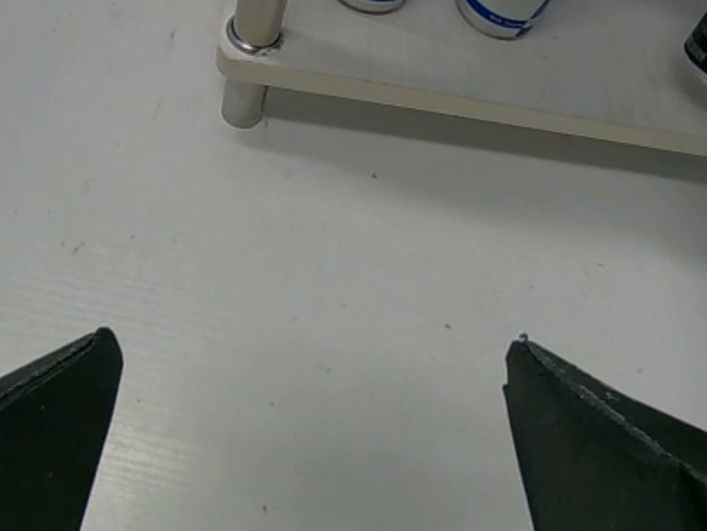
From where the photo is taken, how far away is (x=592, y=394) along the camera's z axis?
0.110m

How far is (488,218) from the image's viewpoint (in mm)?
430

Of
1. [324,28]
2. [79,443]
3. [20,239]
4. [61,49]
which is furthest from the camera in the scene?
[61,49]

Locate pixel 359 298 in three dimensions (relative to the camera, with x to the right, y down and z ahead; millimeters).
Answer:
(3, 19, 382)

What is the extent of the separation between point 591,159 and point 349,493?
288 mm

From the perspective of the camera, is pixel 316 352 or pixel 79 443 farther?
pixel 316 352

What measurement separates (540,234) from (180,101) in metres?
0.238

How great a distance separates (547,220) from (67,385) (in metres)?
0.370

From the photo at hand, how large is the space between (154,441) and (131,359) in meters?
0.042

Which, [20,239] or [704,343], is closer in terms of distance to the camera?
[20,239]

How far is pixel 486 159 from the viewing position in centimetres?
45.2

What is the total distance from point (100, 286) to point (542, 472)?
0.912 feet

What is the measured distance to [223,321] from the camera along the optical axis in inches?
13.99

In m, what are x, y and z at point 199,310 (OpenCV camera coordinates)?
(-0.081, 0.024, 0.355)

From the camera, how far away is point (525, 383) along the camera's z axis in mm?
136

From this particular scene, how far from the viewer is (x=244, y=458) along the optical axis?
1.075 feet

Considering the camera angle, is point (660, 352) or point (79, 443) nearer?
point (79, 443)

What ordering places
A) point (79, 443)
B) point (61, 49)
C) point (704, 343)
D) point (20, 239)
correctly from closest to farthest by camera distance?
1. point (79, 443)
2. point (20, 239)
3. point (61, 49)
4. point (704, 343)

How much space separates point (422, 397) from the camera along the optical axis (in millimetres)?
366

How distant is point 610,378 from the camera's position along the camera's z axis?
40.3cm

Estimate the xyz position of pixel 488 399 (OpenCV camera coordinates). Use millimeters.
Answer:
(74, 74, 376)

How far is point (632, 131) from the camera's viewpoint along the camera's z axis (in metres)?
0.410

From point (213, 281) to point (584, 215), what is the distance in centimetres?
24.7
